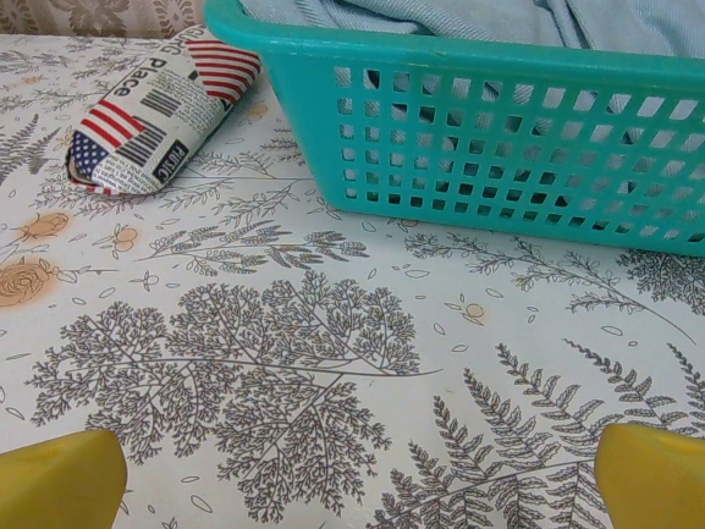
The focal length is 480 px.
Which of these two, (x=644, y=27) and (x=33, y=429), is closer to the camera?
(x=33, y=429)

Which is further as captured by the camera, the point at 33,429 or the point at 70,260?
the point at 70,260

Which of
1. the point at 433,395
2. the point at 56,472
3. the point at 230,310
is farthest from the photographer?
the point at 230,310

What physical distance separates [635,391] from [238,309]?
0.544 feet

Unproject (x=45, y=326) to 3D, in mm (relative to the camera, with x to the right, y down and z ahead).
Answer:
(-132, 27, 204)

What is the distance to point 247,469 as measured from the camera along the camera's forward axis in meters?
0.164

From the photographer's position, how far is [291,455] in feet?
0.550

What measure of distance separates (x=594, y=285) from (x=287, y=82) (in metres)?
0.162

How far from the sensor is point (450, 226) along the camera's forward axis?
246mm

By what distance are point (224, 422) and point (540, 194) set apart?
0.534ft

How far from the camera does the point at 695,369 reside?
0.624 ft

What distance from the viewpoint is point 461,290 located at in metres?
0.218

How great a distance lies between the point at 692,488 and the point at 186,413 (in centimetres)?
15.9

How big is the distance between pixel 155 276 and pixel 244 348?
0.062 metres

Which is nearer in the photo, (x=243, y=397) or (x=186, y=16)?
(x=243, y=397)

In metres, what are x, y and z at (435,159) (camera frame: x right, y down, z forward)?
(0.034, -0.043, 0.195)

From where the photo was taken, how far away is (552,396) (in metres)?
0.183

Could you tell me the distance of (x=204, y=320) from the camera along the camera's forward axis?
20.6cm

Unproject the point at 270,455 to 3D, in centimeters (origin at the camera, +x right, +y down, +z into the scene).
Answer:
(-2.9, 6.8, 16.8)

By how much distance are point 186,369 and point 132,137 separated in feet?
0.446

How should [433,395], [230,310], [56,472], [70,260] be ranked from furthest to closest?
[70,260] → [230,310] → [433,395] → [56,472]

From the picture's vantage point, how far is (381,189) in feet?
0.729

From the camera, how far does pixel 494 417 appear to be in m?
0.177
